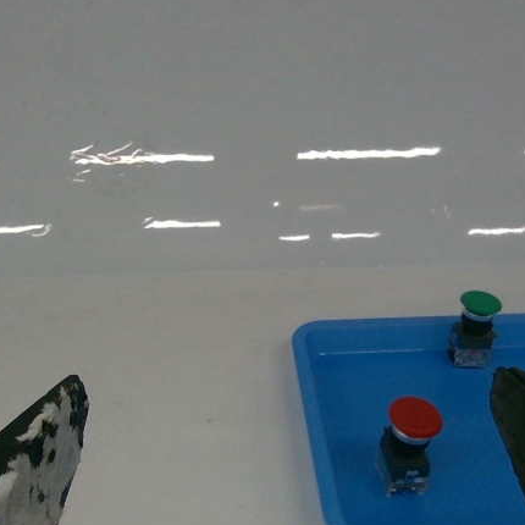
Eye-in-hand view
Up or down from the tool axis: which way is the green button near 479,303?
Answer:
Move down.
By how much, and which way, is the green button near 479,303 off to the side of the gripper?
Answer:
0.219m right or so.
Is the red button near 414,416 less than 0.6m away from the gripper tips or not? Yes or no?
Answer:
Yes.
